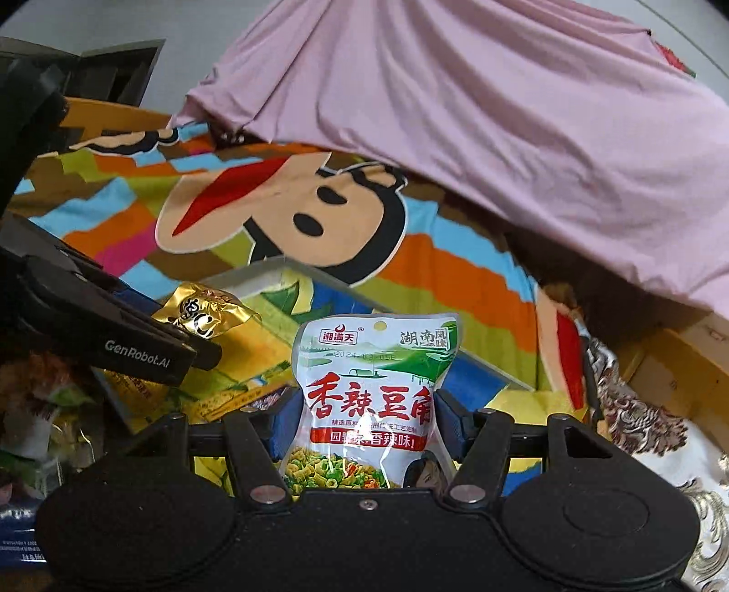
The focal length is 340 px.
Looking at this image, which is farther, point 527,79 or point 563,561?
point 527,79

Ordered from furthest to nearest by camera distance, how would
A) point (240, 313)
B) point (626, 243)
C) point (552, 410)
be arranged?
point (626, 243)
point (552, 410)
point (240, 313)

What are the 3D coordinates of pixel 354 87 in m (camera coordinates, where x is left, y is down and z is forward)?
(0.033, -0.494, 0.624)

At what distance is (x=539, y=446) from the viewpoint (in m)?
0.080

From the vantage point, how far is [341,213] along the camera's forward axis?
0.459m

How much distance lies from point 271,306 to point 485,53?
627mm

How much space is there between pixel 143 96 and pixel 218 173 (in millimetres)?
1166

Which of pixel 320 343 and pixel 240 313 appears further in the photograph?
pixel 240 313

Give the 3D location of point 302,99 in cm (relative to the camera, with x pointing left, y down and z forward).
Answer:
(15.4, -49.3, 66.1)

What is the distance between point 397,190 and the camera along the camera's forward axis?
513 mm

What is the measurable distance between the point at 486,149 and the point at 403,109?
19.1 cm

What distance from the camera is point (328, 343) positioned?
173mm

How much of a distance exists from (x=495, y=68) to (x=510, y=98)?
0.090 m

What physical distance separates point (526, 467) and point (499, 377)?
0.310ft

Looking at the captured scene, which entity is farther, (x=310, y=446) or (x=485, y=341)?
(x=485, y=341)

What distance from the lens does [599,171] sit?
41.0 cm

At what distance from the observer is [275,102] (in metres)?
0.674

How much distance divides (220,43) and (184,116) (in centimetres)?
59.0

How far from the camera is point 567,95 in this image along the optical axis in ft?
1.434

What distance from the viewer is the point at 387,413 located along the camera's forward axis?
146mm

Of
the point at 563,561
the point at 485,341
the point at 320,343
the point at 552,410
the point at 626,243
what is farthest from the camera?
the point at 626,243

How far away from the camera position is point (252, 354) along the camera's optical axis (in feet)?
0.907

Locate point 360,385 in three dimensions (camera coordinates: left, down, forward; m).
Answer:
(0.004, 0.032, 0.155)
